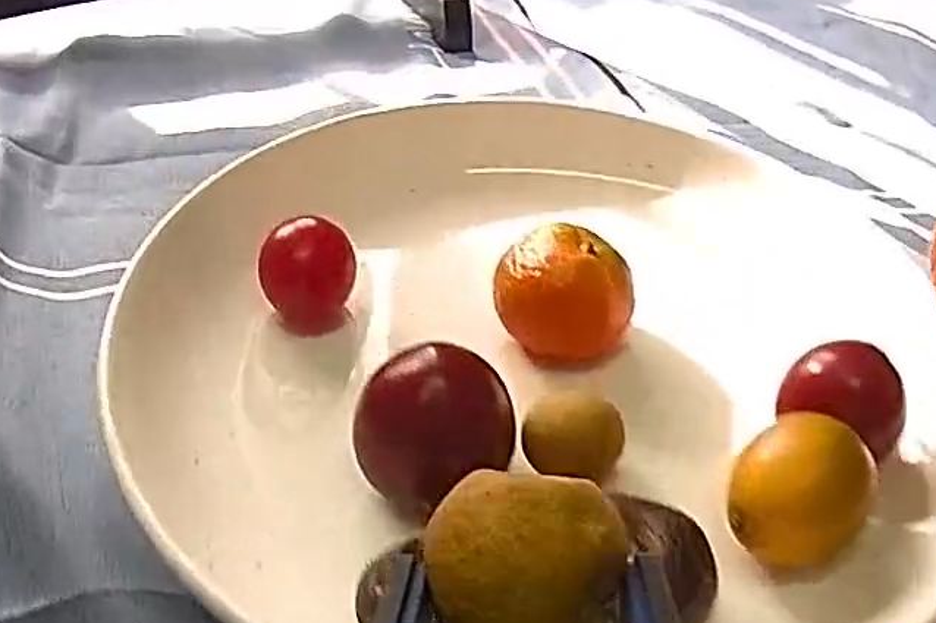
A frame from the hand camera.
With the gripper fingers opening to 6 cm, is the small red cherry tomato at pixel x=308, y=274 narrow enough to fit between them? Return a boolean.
True

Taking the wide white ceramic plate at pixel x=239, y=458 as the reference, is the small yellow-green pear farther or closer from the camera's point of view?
closer

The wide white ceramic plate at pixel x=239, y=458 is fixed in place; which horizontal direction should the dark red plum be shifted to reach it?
left

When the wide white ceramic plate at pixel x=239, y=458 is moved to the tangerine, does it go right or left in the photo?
right

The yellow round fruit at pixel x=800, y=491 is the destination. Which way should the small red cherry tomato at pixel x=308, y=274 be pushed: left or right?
right

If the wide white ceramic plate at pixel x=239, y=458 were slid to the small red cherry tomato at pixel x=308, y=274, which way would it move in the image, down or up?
up

